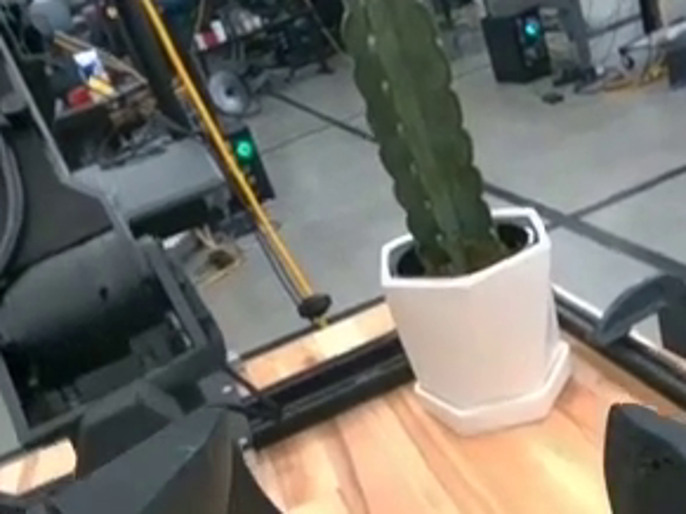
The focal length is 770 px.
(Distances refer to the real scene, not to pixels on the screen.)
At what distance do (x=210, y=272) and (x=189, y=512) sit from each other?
13.265 feet

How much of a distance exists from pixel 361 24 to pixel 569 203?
288.9 centimetres

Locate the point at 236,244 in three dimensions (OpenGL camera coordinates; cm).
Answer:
(-57.6, 6.5, -416.4)

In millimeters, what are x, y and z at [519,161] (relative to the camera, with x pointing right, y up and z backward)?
(920, 491, -3995)

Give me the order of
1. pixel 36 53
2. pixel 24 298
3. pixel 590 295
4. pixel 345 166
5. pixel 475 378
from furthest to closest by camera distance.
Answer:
pixel 345 166
pixel 590 295
pixel 475 378
pixel 36 53
pixel 24 298

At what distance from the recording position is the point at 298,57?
20.357 ft

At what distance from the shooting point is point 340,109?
6.23 metres

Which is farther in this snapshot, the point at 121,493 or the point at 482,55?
the point at 482,55

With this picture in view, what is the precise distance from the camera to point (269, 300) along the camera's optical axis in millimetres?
3443

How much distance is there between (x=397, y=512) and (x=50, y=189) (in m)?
0.35

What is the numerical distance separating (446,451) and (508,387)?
71 mm

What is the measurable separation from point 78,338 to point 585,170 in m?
3.48

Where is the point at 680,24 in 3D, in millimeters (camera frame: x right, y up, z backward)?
(2035, 1395, -4650)

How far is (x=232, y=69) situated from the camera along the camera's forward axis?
611.2 cm

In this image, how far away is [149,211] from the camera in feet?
3.58

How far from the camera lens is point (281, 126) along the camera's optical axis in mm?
6214

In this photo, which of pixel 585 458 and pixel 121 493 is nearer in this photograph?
pixel 121 493

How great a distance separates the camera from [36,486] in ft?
2.45

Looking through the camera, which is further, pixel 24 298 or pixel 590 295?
pixel 590 295

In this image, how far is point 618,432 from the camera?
0.10 meters

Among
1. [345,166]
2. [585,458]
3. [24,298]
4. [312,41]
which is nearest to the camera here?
[24,298]

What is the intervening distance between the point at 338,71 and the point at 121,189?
210.37 inches

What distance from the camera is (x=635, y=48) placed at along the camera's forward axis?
183.39 inches
